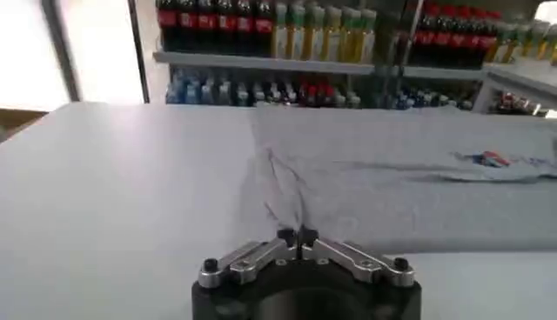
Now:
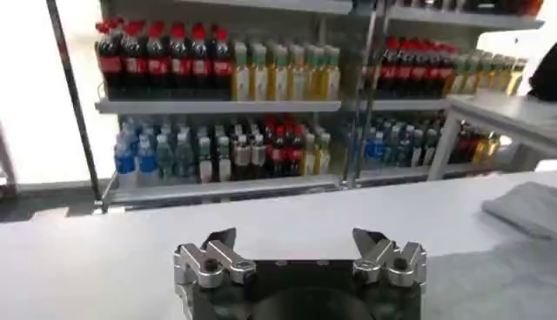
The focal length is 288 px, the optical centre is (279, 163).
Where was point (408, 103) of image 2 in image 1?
[443, 71]
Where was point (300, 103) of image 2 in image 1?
[334, 64]
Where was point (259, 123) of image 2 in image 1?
[294, 83]
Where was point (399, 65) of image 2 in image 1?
[437, 31]
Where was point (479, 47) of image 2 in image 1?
[536, 18]
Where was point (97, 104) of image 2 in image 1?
[154, 54]
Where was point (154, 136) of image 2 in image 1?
[200, 87]
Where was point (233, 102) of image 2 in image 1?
[272, 59]
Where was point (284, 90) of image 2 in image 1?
[319, 50]
